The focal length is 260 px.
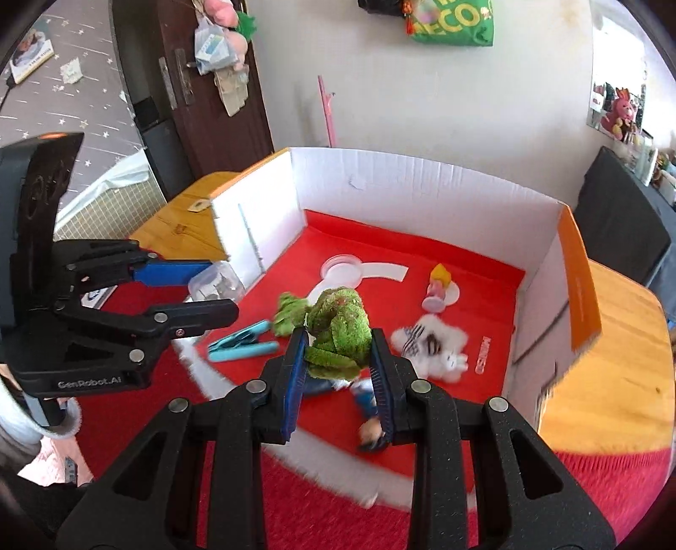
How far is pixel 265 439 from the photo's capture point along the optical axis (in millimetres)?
64

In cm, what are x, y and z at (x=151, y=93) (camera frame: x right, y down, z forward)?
(-199.1, -189.9, 178.6)

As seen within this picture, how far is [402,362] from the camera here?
9.2cm

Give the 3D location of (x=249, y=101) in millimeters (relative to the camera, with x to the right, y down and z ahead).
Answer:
(-489, -956, 1210)

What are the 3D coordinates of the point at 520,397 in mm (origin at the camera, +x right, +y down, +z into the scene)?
(133, 92, 136)

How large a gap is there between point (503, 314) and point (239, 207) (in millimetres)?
264

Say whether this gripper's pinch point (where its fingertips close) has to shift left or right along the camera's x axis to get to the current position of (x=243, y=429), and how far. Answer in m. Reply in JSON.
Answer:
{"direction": "left", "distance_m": 0.026}

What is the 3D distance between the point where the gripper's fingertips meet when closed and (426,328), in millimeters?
101

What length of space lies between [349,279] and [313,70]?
1315 millimetres

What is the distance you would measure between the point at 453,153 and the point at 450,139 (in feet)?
0.229

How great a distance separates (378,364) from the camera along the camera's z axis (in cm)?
9.1

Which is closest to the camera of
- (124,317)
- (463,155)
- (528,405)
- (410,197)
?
(124,317)

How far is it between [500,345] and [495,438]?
168 mm

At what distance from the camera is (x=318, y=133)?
136.3 centimetres

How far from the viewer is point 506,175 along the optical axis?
948 millimetres

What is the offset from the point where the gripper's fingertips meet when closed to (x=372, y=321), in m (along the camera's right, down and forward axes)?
(0.031, 0.009, 0.096)

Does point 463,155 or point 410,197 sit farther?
point 463,155

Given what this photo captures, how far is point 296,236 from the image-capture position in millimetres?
314

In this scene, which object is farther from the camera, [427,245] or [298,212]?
[298,212]

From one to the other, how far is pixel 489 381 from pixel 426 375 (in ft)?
0.180

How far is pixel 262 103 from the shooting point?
4.435 feet

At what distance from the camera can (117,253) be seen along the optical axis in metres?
0.135

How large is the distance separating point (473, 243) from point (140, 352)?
26.0 centimetres

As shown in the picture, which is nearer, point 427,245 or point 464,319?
point 464,319

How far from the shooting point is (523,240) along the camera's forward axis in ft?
0.612

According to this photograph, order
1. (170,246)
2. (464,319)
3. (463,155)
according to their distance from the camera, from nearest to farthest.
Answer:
(464,319) < (170,246) < (463,155)

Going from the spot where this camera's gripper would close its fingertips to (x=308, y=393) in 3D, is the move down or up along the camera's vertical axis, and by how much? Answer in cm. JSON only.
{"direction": "down", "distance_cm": 5.1}
